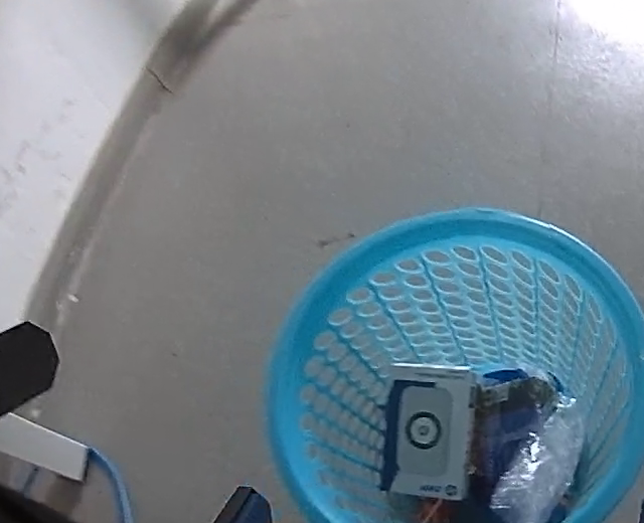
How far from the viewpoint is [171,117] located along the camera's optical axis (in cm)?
114.4

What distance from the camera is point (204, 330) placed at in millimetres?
848

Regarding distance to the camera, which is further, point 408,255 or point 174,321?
point 174,321

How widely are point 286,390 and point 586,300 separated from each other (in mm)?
236

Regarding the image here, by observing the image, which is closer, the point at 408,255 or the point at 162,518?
the point at 408,255

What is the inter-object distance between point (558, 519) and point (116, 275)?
767 millimetres

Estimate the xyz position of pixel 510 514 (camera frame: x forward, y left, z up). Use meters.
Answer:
(0.469, -0.154, -0.212)

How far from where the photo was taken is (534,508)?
1.538 ft

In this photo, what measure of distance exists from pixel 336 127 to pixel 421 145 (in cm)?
15.3

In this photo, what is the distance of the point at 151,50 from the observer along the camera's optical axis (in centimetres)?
116.4

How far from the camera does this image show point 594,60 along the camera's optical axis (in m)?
0.854

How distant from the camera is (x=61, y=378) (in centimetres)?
91.1

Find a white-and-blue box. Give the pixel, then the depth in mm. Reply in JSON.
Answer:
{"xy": [425, 431], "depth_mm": 527}

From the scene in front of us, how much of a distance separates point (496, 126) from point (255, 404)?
50.7 cm

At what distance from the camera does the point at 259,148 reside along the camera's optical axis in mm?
1000

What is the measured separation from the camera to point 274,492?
2.252 ft

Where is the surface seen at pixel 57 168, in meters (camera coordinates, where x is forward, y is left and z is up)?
(0.974, 0.451, 0.165)

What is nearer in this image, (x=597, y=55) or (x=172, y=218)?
(x=597, y=55)

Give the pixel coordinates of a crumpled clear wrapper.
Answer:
(540,465)
